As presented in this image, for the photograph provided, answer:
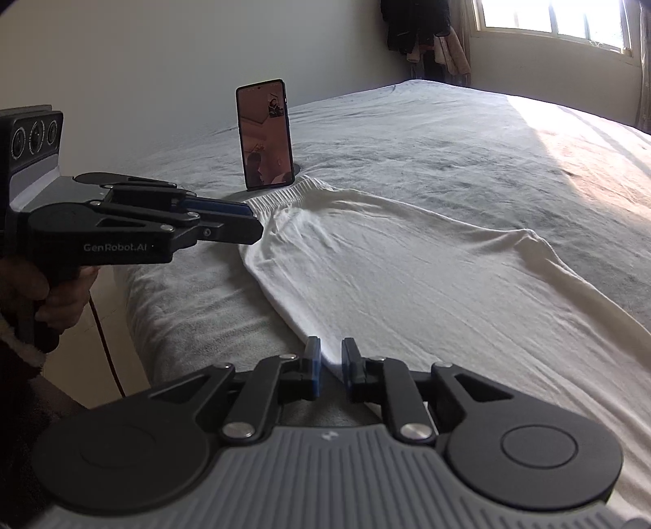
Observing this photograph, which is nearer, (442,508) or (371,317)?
(442,508)

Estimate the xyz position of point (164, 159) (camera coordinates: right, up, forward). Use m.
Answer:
(-0.492, 0.334, 0.775)

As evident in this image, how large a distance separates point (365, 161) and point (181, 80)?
142.1cm

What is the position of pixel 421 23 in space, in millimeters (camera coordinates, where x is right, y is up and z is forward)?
(727, 1914, 1678)

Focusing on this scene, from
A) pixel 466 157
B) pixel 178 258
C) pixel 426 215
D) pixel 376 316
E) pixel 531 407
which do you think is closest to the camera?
pixel 531 407

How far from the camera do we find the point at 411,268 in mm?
222

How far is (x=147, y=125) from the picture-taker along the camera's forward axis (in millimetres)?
1225

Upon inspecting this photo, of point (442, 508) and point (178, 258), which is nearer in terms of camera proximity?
point (442, 508)

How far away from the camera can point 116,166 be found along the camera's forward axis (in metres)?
1.20

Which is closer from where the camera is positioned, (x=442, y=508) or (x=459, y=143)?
(x=442, y=508)

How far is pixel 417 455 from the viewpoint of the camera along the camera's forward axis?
4.8 centimetres

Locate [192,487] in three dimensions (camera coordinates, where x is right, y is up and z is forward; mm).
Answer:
(-23, -37, 38)

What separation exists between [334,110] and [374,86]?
153.3 centimetres

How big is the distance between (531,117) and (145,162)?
1.22 m

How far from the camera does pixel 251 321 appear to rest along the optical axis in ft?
0.68

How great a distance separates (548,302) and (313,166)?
388 mm

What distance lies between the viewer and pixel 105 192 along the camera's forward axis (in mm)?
151

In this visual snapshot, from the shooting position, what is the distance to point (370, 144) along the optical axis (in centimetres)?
51.8

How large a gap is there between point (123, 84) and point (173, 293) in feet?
4.99

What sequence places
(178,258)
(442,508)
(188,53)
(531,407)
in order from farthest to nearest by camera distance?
(188,53) > (178,258) > (531,407) > (442,508)

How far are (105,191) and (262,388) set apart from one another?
0.17m

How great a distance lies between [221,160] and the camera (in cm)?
63.7

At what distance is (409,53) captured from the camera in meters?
1.95
